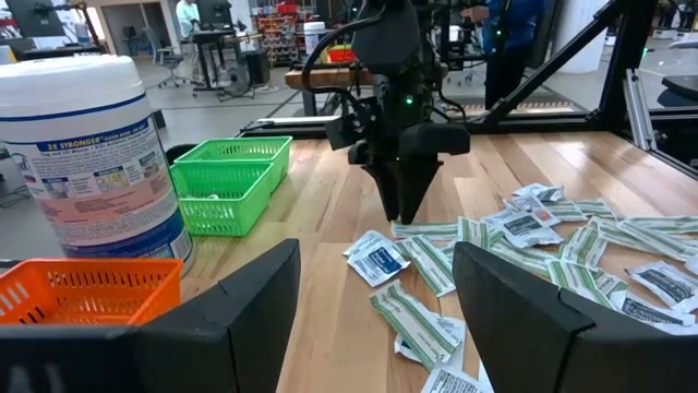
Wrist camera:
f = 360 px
Query: How far are the pincers' tips from the green-and-white strip at column 406, row 312?
Result: The straight-line distance between the gripper tips and the green-and-white strip at column 406, row 312 is 0.21 m.
